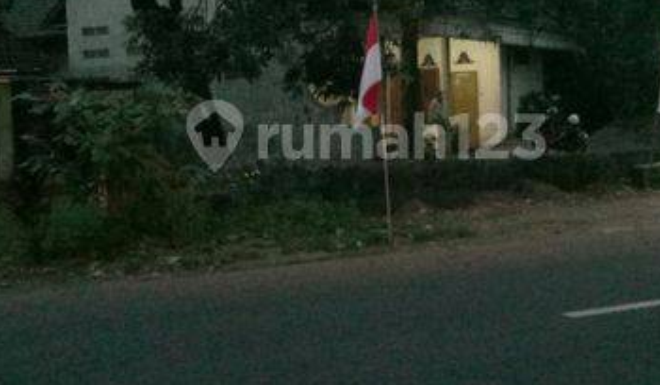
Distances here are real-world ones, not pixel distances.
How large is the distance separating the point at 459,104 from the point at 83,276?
20.6 meters

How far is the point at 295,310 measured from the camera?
7.83m

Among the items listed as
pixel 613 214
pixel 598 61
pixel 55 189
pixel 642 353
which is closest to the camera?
pixel 642 353

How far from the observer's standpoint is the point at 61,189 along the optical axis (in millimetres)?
11347

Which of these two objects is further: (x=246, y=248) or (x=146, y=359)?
(x=246, y=248)

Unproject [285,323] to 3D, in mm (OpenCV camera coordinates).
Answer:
(-323, 960, 7315)

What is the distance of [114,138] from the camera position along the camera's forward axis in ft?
36.9

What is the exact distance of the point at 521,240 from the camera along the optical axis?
11.8 metres

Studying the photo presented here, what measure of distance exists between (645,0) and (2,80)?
18628 mm

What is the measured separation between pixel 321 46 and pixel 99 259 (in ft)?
19.1

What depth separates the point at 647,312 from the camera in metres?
6.92

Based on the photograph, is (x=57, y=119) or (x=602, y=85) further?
(x=602, y=85)

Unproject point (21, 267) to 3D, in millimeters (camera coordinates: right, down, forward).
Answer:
(-3443, 825, 11192)

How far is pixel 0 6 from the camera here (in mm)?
15902

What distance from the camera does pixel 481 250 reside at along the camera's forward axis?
36.2ft

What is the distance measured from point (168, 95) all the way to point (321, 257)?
280 centimetres

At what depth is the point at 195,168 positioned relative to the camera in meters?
12.6

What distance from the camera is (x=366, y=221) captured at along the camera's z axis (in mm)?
13575

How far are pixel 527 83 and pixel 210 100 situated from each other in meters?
18.5

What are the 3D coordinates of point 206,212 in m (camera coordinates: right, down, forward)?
(-1.56, 0.25, 12.55)

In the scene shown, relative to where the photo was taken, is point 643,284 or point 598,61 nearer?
point 643,284

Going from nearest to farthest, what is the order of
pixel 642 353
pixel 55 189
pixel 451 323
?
pixel 642 353
pixel 451 323
pixel 55 189

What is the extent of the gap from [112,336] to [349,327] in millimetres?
1728
